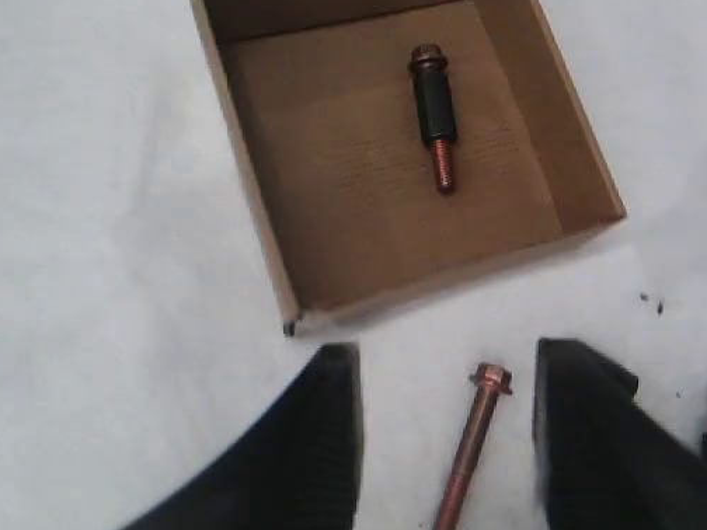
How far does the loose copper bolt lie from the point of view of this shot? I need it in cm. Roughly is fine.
~30 cm

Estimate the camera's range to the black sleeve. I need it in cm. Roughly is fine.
~33 cm

